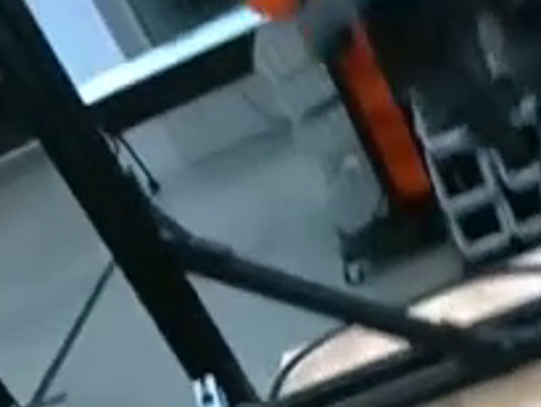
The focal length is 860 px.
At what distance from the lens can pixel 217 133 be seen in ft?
16.128

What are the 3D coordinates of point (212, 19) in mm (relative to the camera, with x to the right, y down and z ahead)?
(-302, -996, 4868)

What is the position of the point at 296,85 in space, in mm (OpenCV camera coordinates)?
(93, -369, 2785)

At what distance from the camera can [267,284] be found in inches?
27.37

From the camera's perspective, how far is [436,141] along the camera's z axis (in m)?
2.386

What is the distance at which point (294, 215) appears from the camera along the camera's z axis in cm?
365.4

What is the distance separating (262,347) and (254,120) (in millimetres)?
2299

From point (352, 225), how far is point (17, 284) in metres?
2.322

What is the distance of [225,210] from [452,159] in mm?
1911

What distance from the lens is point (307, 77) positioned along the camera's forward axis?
9.086 ft

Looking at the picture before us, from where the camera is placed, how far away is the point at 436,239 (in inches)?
110.85

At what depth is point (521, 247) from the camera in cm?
234.2

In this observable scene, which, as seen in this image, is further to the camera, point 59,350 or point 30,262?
point 30,262

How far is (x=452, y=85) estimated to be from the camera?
0.390 m

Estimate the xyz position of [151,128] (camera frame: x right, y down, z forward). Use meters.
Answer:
(-0.659, -0.415, 5.013)

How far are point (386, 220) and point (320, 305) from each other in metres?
2.241

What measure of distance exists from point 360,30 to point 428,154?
6.819 ft

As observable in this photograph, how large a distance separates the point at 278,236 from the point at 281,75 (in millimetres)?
908

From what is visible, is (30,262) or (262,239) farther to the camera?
(30,262)

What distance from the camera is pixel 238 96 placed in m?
4.792
